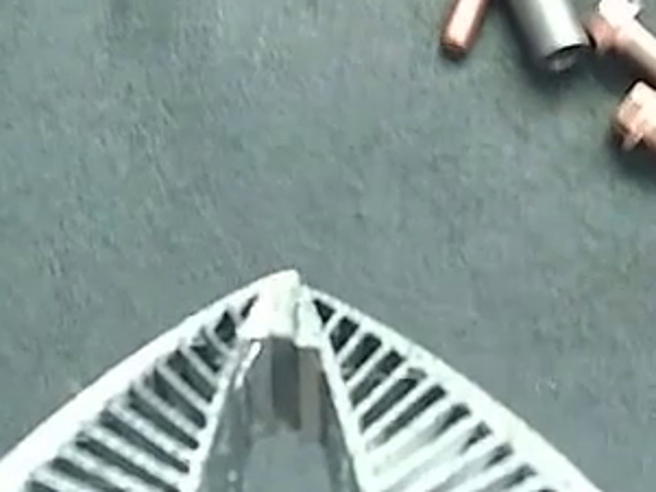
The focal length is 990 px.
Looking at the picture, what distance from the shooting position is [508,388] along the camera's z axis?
0.259m

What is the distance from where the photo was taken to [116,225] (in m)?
0.272

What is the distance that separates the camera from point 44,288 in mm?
269

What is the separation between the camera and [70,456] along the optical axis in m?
0.096

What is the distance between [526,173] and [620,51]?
0.044m

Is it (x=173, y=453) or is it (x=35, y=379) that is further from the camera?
(x=35, y=379)

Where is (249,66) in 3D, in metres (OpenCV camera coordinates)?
(-0.023, -0.052, 0.282)

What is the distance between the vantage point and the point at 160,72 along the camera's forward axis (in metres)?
0.283

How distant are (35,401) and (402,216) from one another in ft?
0.349

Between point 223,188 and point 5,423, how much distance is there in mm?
81

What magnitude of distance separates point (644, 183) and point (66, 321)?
0.161 m

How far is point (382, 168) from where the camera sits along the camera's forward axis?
27.4 centimetres

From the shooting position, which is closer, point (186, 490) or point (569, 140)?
point (186, 490)

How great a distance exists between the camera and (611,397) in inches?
10.14

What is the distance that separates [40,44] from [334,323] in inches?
7.77

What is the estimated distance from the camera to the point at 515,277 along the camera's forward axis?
26.6 cm

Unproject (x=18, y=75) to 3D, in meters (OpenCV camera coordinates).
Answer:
(-0.088, -0.049, 0.285)

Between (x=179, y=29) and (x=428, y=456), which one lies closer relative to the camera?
(x=428, y=456)

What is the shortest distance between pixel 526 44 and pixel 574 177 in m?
0.042

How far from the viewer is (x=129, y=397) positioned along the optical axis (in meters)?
0.107

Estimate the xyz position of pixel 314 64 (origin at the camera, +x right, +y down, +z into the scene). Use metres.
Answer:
(-0.004, -0.052, 0.282)
